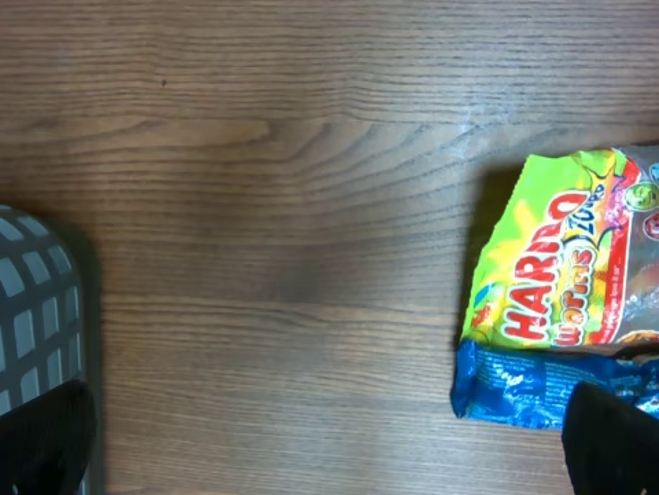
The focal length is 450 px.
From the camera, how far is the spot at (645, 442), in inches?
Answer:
2.8
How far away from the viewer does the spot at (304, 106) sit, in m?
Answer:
0.284
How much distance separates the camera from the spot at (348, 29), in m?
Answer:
0.273
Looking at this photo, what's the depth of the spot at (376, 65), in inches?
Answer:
10.9
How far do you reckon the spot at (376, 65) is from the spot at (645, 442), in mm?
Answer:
252
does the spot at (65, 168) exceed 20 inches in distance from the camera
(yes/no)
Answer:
No
